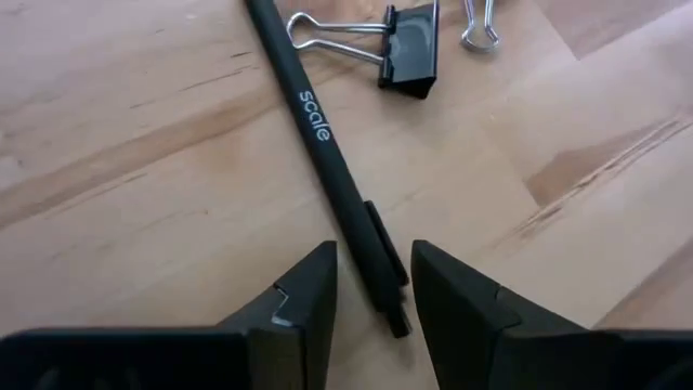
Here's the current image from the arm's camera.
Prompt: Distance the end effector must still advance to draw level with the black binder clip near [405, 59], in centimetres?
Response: About 4.3 cm.

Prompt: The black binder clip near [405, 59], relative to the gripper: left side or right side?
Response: Right.

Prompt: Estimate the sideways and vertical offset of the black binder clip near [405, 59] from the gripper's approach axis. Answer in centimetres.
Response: Right by 1.1 cm, up by 5.9 cm.

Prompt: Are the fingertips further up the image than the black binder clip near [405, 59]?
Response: No.

